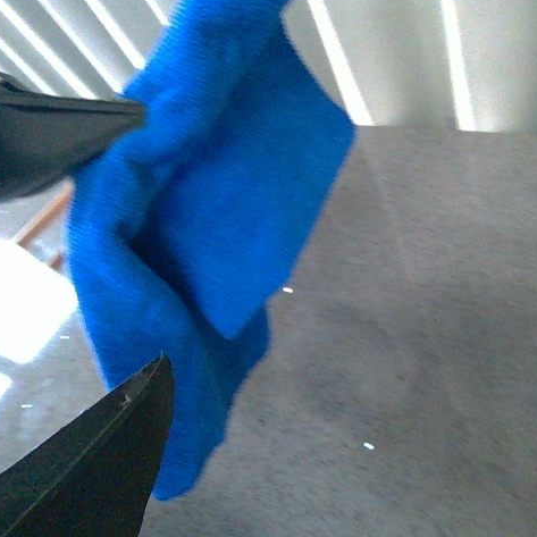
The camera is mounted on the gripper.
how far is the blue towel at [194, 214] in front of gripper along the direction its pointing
151 mm

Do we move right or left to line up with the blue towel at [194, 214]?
Left

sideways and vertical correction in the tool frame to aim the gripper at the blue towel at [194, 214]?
Left 73 mm; down 26 mm

